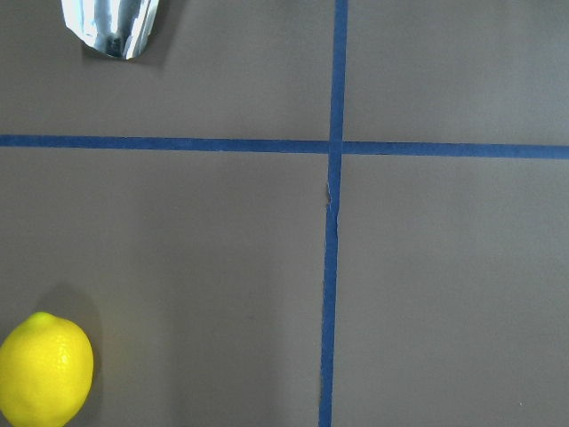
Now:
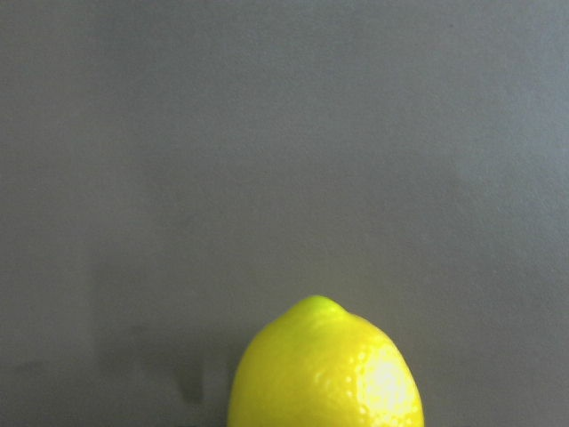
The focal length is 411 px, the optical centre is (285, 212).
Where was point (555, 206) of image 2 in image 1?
[193, 269]
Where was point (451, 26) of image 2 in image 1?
[139, 173]
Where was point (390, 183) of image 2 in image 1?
[109, 254]
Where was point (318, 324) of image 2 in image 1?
[33, 325]
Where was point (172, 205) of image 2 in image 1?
[4, 262]
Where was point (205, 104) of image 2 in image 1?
[19, 213]
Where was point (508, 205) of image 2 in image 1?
[169, 267]
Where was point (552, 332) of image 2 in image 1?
[192, 334]
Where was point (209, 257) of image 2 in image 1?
[21, 289]
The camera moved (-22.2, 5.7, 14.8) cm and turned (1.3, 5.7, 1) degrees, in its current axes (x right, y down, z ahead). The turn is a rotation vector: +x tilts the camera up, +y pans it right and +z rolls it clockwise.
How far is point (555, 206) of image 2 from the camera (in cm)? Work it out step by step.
Match in image 1: (193, 269)
Lens distortion: small
Corrected for the turn = (193, 269) rotated by (-1.3, -5.7, -1) degrees = (150, 282)
Shift in x = 150 − 555 = -405 px
Pixels from centre = 150 − 285 = -135 px
Depth = (focal length × move right − pixels from centre × move ahead) / shift = (411 × (-22.2) − (-135) × 14.8) / (-405) = (-9124.2 − (-1998)) / (-405) = -7126.2 / (-405) = 17.6 cm
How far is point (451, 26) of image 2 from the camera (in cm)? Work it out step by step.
Match in image 1: (139, 173)
Lens distortion: small
Corrected for the turn = (139, 173) rotated by (-1.3, -5.7, -1) degrees = (91, 184)
Shift in x = 91 − 451 = -360 px
Pixels from centre = 91 − 285 = -194 px
Depth = (focal length × move right − pixels from centre × move ahead) / shift = (411 × (-22.2) − (-194) × 14.8) / (-360) = (-9124.2 − (-2871.2)) / (-360) = -6253 / (-360) = 17.4 cm
